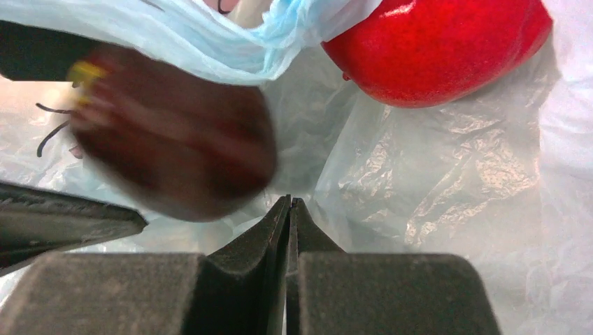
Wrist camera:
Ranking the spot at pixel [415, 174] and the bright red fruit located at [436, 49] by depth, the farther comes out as the spot at pixel [415, 174].
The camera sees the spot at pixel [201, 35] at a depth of 4 in.
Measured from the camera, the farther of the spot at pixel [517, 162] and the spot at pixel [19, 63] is the spot at pixel [19, 63].
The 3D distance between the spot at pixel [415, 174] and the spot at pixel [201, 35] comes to 4 in.
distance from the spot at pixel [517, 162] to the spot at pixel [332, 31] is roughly 3 in
